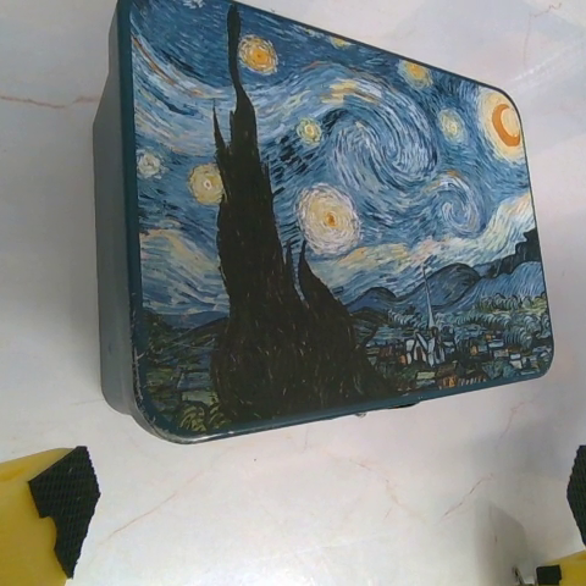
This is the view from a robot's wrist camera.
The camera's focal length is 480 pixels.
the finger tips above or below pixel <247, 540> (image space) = above
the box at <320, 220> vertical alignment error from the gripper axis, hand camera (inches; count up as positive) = 1.1
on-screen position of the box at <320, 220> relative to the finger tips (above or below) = above
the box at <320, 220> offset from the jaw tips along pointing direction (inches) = 3.0
